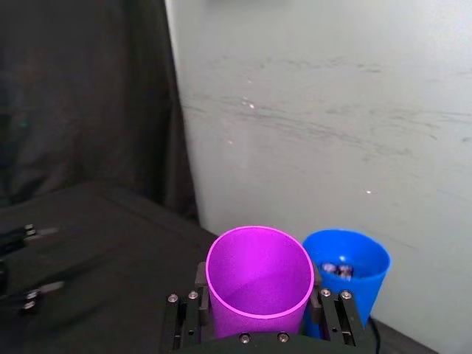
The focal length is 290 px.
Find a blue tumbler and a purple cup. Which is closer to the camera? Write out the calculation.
Blue tumbler: at (333, 246), depth: about 24.9 cm
Purple cup: at (259, 269), depth: about 17.0 cm
Compare the depths: 17.0 < 24.9
Answer: purple cup
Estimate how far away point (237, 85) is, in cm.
75.9
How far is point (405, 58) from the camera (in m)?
0.479
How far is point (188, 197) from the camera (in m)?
0.986
